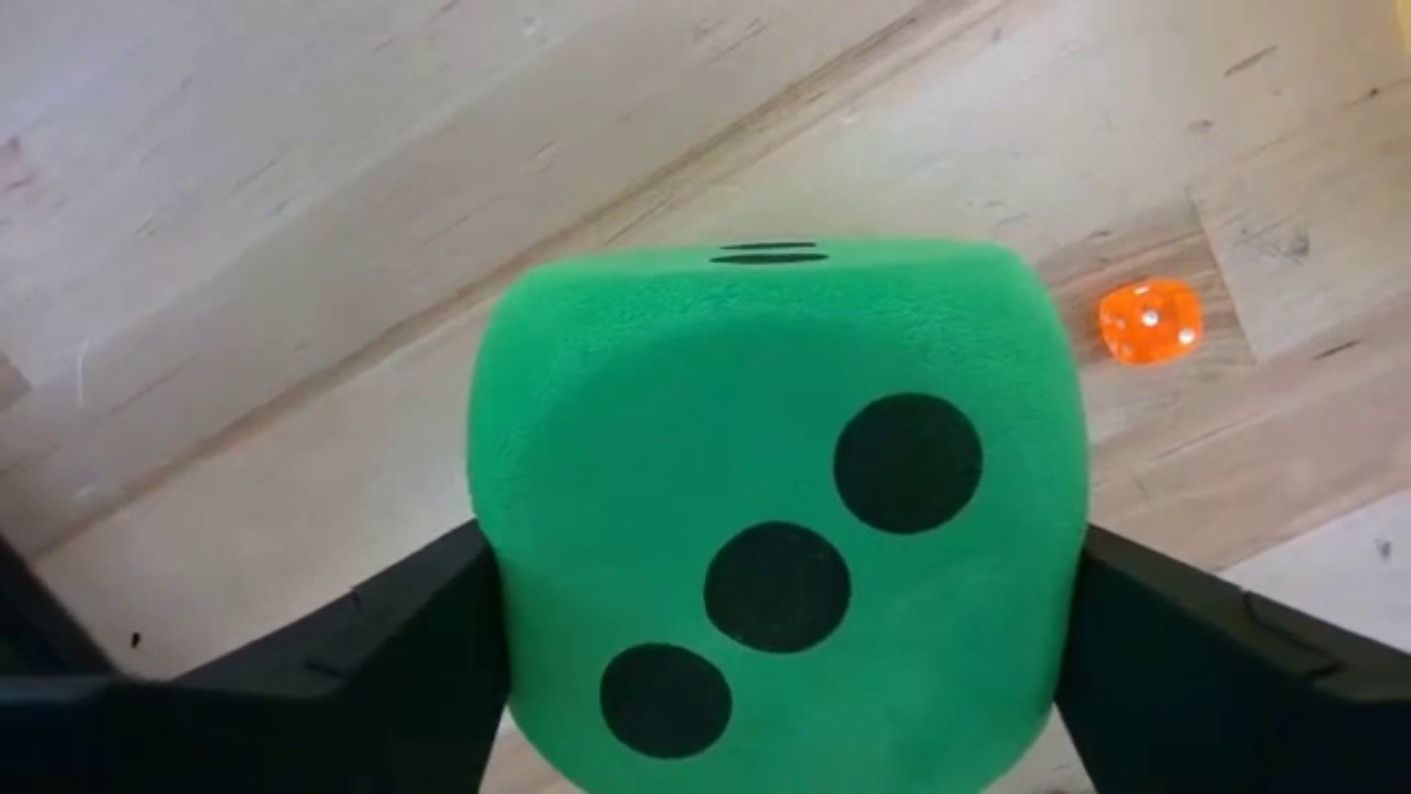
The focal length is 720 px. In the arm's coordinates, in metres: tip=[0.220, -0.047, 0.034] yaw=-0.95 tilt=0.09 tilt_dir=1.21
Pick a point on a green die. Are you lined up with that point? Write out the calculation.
Green die: at (777, 519)
Spot straight below the gripper: (777, 528)
Gap right in the picture ≈ -0.001 m
Gap up in the picture ≈ 0.013 m
Picture right, in the arm's axes = (cos(yaw), sin(yaw)) = (cos(-0.95), sin(-0.95)) = (0.582, -0.813)
Picture up, in the arm's axes = (-sin(yaw), cos(yaw)) = (0.813, 0.582)
Move = gap right · picture right + gap up · picture up = -0.001 · (0.582, -0.813) + 0.013 · (0.813, 0.582) = (0.010, 0.008) m
Target = tip + move = (0.220, -0.047) + (0.010, 0.008) = (0.230, -0.039) m
Distance to move = √(0.010² + 0.008²) = 0.013 m
Lined up (within 0.02 m)? 0.013 < 0.02, so yes
